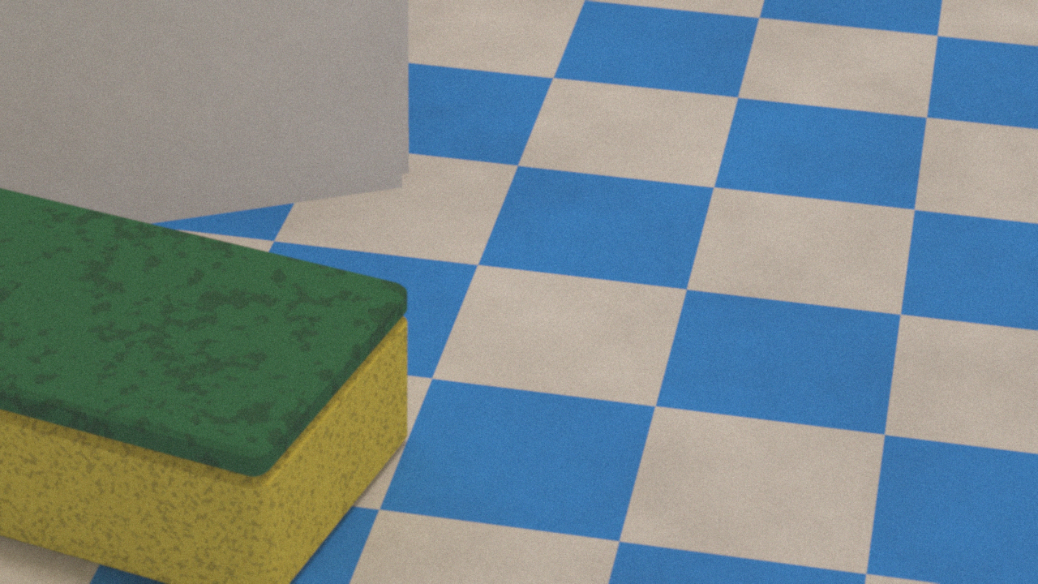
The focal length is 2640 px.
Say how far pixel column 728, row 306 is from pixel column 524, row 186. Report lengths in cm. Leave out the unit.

7.0

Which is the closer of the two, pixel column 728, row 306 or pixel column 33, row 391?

pixel column 33, row 391

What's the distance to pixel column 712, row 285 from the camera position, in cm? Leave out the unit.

59.8

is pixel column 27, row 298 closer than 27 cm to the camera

no

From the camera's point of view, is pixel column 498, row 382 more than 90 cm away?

no

